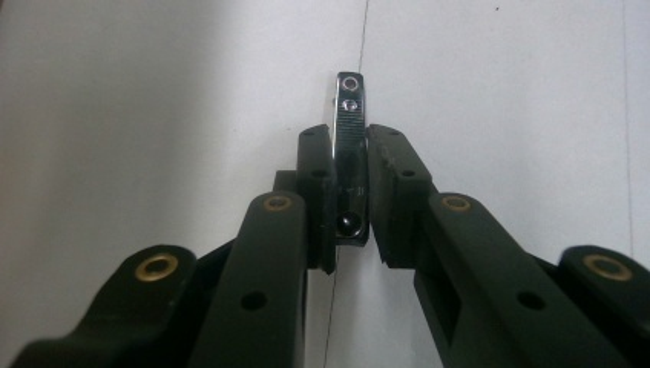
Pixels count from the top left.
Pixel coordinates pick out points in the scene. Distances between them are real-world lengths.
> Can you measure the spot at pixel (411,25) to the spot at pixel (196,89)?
8.0 cm.
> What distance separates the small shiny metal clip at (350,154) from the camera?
9.9 cm.
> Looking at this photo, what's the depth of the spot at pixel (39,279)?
10.2 cm.
